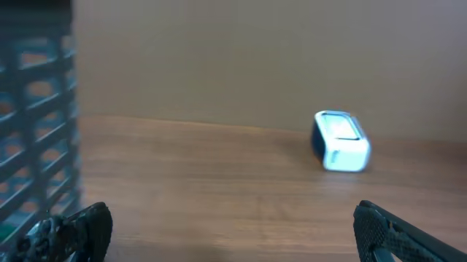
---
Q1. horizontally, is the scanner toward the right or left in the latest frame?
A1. Right.

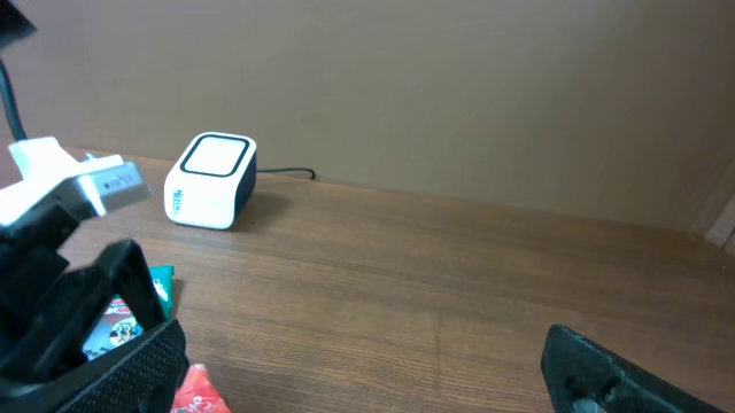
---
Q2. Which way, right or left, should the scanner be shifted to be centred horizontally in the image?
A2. Right.

